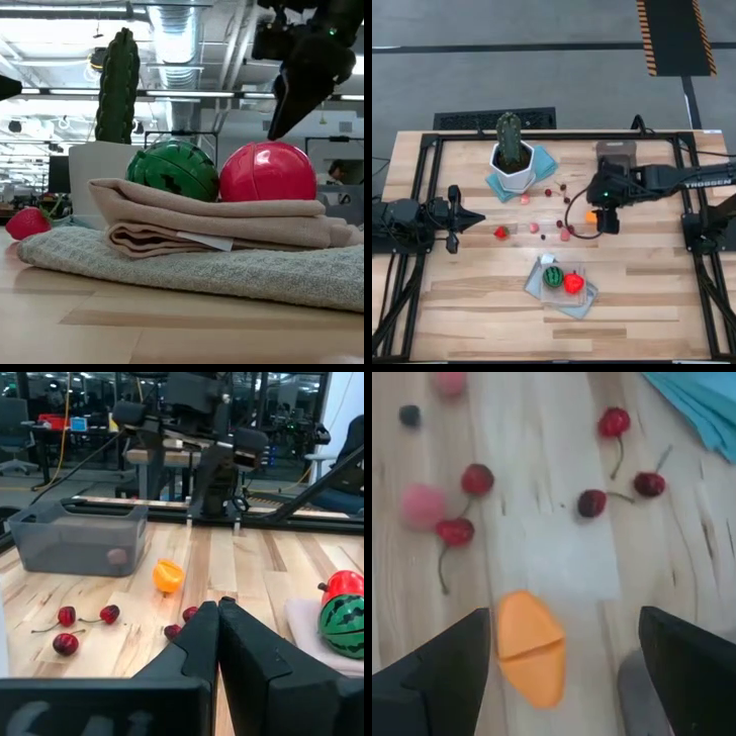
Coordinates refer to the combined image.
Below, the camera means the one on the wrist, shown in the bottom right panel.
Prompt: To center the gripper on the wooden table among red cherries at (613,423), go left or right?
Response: right

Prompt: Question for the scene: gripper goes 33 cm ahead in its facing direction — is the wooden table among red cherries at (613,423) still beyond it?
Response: No

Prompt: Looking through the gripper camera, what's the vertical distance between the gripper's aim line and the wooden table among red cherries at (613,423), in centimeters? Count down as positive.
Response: -6.4

